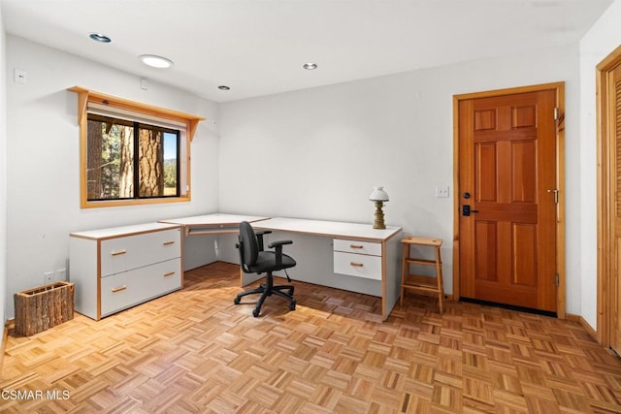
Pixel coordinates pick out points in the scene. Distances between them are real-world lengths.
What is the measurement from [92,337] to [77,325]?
0.37 metres

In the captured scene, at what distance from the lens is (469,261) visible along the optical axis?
317 centimetres

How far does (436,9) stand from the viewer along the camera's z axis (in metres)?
2.20

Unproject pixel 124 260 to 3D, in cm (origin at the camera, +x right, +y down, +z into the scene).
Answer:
(-183, 53, 294)

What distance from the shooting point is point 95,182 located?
3355 mm

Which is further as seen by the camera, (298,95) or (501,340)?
(298,95)

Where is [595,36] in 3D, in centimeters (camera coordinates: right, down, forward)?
(230, -138, 241)

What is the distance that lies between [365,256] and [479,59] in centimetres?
234

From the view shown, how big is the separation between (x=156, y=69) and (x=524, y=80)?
3.85m

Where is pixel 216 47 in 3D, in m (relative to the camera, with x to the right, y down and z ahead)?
(-0.89, -1.52, 2.85)

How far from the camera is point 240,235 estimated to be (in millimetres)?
2984

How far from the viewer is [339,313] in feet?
9.72

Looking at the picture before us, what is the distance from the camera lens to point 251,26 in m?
2.45

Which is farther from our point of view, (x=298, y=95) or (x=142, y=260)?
(x=298, y=95)

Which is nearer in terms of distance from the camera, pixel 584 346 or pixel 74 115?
pixel 584 346

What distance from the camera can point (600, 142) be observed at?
7.60 ft

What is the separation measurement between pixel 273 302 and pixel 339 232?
41.4 inches

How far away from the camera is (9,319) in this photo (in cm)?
264

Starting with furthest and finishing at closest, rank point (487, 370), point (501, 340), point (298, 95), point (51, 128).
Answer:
point (298, 95) > point (51, 128) > point (501, 340) > point (487, 370)

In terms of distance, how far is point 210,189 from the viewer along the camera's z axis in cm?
469

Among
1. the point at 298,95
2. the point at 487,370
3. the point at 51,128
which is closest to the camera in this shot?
the point at 487,370

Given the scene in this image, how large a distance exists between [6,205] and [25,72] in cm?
120

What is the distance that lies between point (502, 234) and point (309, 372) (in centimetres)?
236
